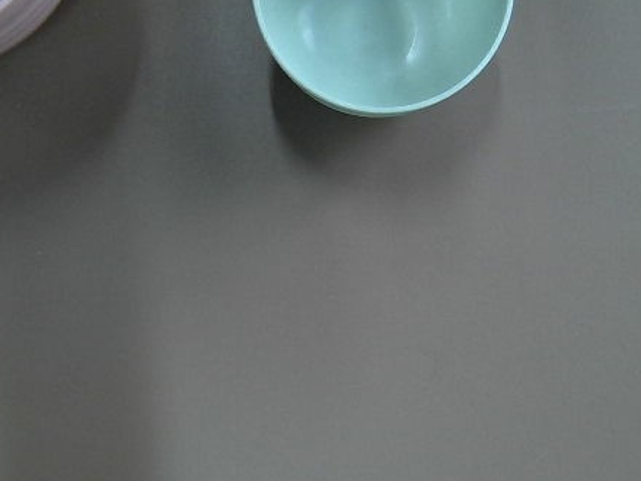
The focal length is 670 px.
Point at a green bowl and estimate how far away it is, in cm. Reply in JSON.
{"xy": [380, 38], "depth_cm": 39.6}
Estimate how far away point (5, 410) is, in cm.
39.6
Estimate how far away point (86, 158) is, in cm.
39.8
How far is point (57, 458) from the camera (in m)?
0.396
